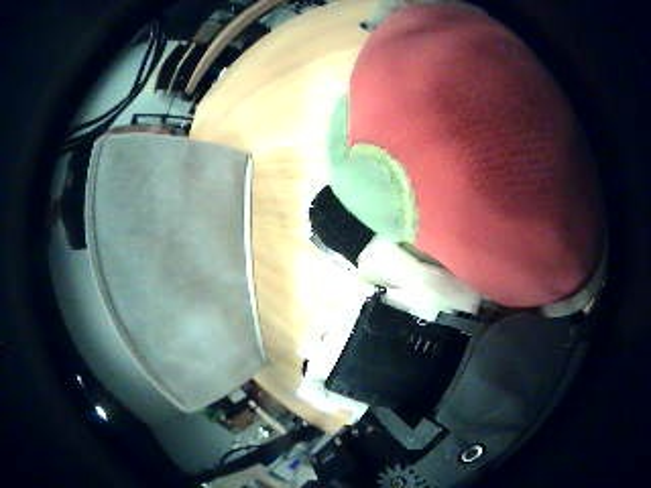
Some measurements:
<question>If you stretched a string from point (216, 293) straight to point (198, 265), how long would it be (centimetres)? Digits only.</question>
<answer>3.7</answer>
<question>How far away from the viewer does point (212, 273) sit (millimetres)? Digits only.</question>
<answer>125</answer>
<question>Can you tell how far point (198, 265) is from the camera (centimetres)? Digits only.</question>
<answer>11.2</answer>
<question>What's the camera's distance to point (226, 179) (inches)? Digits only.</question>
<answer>4.8</answer>
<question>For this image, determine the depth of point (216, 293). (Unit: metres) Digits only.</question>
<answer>0.130</answer>
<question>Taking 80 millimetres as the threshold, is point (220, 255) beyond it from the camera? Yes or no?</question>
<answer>Yes.</answer>
